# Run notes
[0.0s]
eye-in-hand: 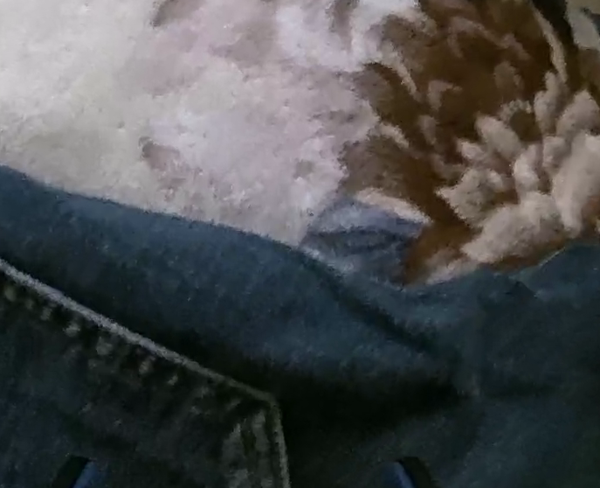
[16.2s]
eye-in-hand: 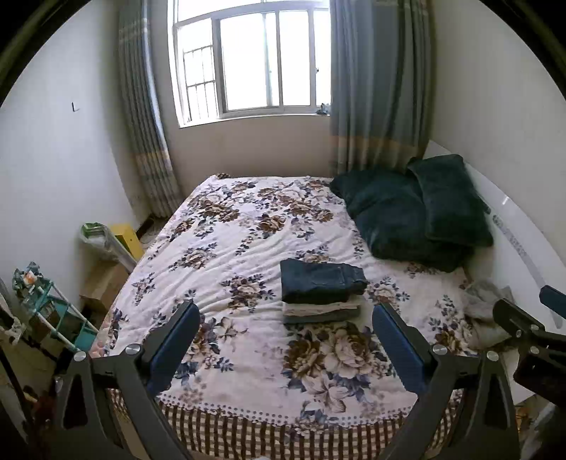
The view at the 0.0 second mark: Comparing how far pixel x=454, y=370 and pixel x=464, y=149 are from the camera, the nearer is pixel x=454, y=370.
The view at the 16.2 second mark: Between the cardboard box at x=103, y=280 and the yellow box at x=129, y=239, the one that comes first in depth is the cardboard box.
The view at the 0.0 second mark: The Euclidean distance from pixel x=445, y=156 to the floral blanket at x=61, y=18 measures one hundred fifty millimetres.
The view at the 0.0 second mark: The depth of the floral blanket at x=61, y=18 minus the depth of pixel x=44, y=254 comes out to forty-seven millimetres.
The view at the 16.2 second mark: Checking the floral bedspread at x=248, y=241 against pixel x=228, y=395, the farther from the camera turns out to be the floral bedspread at x=248, y=241.
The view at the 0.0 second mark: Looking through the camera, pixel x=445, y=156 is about one hundred ninety-one millimetres away.
